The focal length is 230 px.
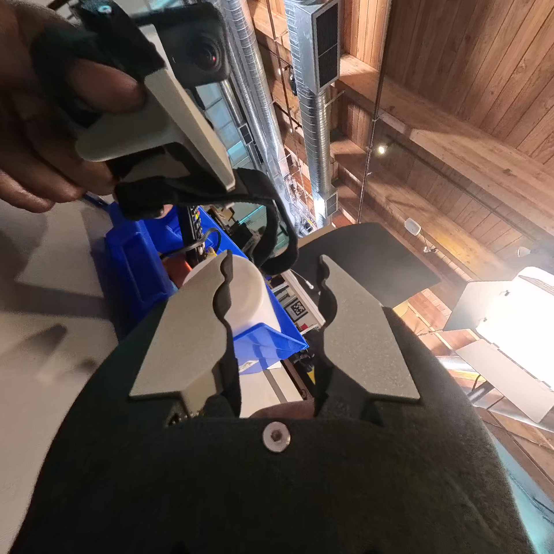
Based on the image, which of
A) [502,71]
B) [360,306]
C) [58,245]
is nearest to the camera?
[360,306]

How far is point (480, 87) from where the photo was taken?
81.27 inches

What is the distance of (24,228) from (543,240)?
12.168 ft

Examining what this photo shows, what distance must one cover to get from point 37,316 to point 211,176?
13.8cm

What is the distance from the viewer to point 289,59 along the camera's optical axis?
3.959 meters

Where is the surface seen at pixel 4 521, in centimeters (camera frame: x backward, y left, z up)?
(-8.5, 10.0, -9.0)

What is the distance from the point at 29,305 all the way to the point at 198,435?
0.164 meters

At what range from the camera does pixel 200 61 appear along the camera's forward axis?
0.613ft

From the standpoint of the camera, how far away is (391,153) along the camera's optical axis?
3.463m

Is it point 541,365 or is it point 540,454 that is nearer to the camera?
point 541,365

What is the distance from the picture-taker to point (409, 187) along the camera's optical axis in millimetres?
3586

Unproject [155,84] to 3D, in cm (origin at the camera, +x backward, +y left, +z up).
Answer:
(-10.9, 5.7, 9.1)

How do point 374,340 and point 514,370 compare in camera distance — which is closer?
point 374,340

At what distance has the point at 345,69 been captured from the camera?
2.948 metres

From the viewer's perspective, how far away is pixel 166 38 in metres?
0.170

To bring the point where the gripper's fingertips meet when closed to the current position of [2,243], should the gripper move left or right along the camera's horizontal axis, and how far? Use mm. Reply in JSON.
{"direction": "left", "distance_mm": 178}

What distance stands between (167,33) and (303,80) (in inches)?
132.01

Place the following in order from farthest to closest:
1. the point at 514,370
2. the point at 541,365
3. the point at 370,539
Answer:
the point at 514,370 → the point at 541,365 → the point at 370,539

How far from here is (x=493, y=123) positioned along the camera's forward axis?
215.7 cm

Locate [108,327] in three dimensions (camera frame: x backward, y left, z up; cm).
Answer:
(-18.6, 13.5, -4.0)

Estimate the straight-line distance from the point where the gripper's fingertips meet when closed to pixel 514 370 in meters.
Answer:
0.689

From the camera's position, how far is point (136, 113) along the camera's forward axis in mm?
118

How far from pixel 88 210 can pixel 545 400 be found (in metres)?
0.868

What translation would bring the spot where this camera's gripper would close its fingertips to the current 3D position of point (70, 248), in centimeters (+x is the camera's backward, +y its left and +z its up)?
(-5.3, 18.1, 1.0)

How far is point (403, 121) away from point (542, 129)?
3.661ft

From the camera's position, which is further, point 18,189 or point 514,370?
point 514,370

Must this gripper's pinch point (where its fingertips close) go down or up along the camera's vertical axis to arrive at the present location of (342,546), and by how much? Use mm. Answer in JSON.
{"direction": "down", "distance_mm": 59}
